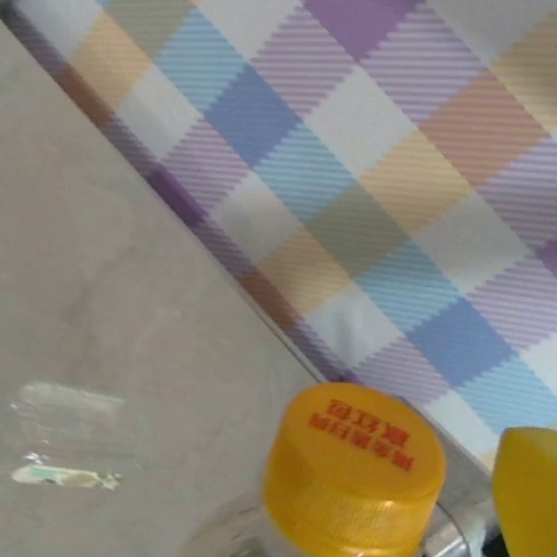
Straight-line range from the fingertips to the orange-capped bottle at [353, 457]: 23 mm.
